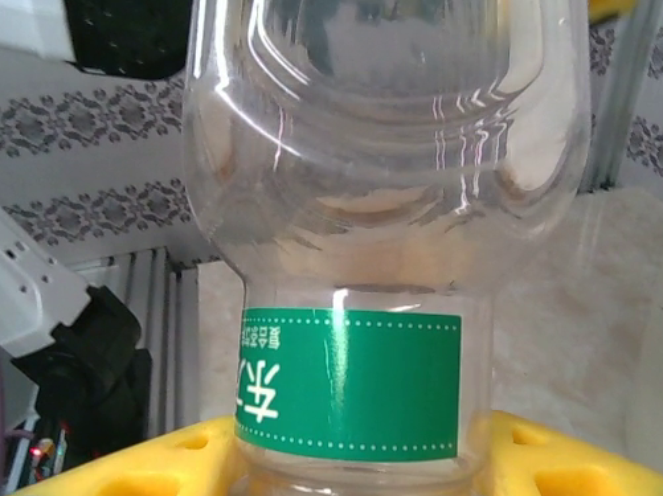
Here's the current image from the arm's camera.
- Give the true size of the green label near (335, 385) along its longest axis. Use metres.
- Estimated 0.033 metres.
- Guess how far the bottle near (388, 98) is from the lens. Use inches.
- Estimated at 3.4 inches.
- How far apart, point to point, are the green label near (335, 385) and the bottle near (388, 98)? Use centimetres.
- I'd say 4.7 centimetres.
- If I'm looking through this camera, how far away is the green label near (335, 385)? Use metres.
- Depth: 0.070 metres.
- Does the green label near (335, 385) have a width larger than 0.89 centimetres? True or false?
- true
